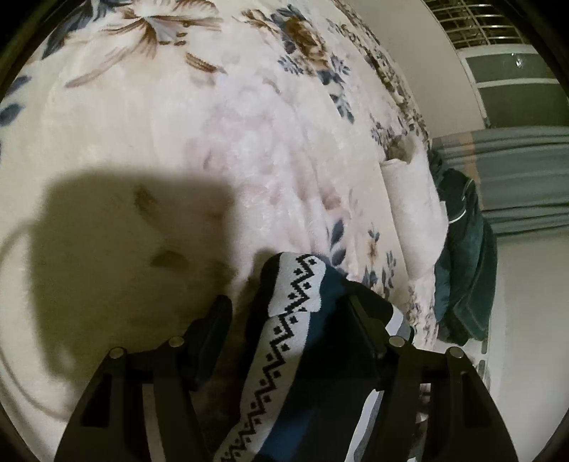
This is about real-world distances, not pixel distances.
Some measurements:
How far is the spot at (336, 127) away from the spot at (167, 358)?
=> Just about 258 millimeters.
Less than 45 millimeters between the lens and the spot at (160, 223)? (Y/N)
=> N
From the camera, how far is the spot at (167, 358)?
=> I'd estimate 63 millimeters.
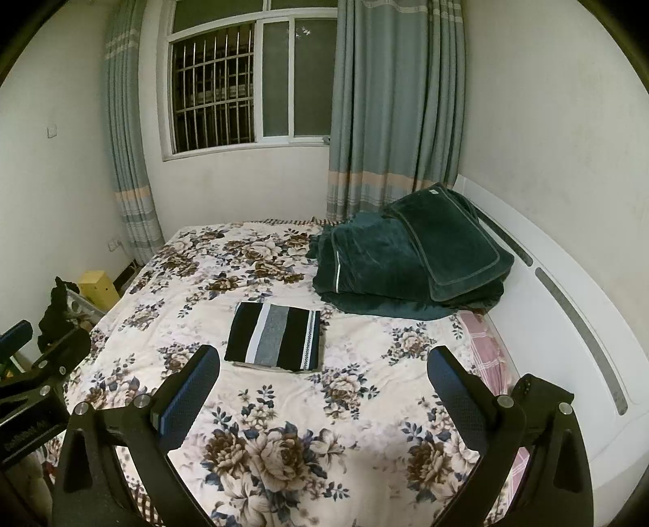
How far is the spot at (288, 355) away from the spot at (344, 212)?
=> Just about 1274 millimeters.
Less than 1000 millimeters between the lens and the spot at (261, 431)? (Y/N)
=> Y
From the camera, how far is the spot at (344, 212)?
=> I'd estimate 1796 millimeters.
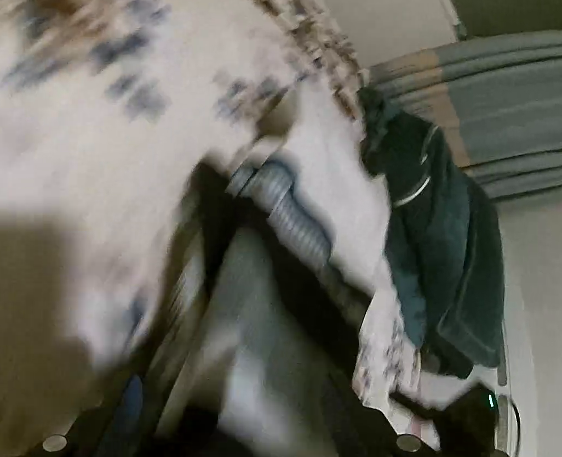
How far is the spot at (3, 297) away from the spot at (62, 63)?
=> Just about 178 millimeters.
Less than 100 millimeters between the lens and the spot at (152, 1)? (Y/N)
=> N
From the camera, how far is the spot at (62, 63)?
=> I'd estimate 194 millimeters.
